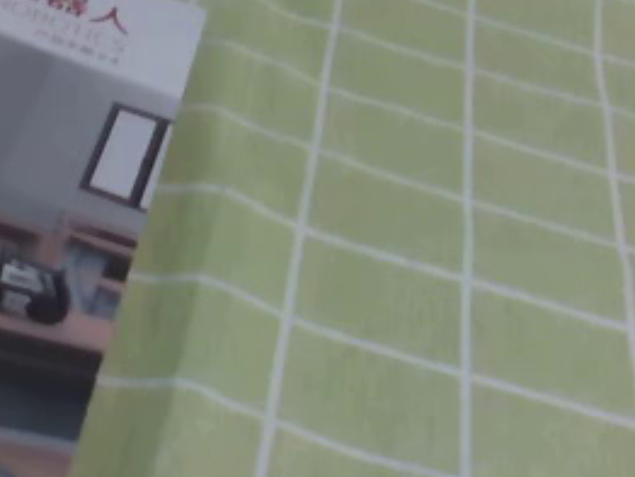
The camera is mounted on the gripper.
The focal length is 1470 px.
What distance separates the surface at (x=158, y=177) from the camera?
Around 409 millimetres.
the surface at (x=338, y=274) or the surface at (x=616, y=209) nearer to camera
The surface at (x=338, y=274).
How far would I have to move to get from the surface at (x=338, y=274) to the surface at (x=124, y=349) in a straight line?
Around 77 millimetres.
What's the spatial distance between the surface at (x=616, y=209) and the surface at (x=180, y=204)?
Around 152 millimetres.
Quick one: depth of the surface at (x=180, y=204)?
Around 403 millimetres.
